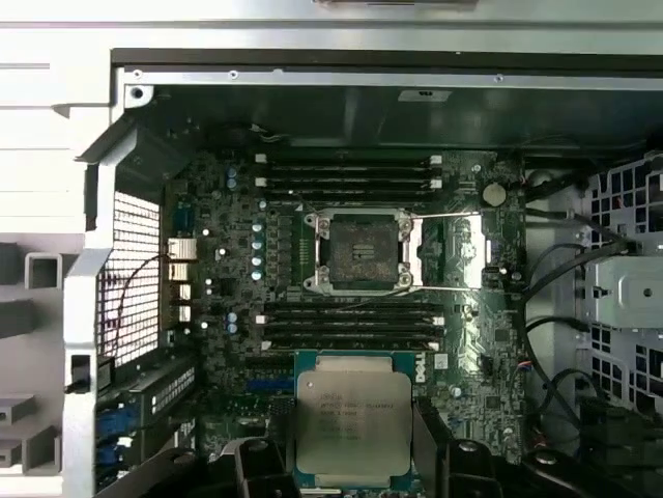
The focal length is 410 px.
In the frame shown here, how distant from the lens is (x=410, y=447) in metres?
0.151

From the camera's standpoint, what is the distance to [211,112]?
0.268 m

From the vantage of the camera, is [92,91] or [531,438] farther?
[531,438]

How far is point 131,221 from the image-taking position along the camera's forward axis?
0.275 metres

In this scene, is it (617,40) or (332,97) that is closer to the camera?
(332,97)

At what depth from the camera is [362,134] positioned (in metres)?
0.321

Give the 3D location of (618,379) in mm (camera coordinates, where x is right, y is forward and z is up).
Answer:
(235, 329, -102)

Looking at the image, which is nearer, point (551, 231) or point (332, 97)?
point (332, 97)

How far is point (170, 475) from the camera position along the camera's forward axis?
9.4cm

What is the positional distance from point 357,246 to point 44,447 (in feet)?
1.031

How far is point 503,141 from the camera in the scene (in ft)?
1.091

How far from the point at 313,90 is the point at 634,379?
318 millimetres

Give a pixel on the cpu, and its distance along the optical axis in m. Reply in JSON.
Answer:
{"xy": [353, 417], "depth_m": 0.152}

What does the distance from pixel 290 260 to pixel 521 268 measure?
0.664ft

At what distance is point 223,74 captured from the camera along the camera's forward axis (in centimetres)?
21.1

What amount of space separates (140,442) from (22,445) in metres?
0.165

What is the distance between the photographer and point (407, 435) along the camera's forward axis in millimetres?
151

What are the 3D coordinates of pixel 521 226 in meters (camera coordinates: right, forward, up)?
(0.170, 0.361, 0.024)
